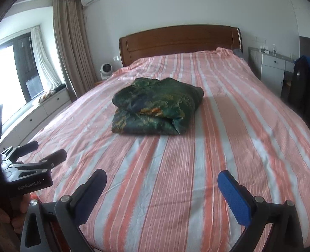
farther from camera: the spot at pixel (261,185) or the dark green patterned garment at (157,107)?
The dark green patterned garment at (157,107) is deeper.
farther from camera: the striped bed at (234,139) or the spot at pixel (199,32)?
The spot at pixel (199,32) is deeper.
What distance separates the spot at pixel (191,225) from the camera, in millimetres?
The spot at pixel (191,225) sits about 185 mm away.
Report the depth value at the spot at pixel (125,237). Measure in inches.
Maybe 7.2 in.
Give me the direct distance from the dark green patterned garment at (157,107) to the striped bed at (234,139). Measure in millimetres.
That's roughly 259 mm.
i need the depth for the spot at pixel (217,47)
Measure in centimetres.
Approximately 137.5 cm.
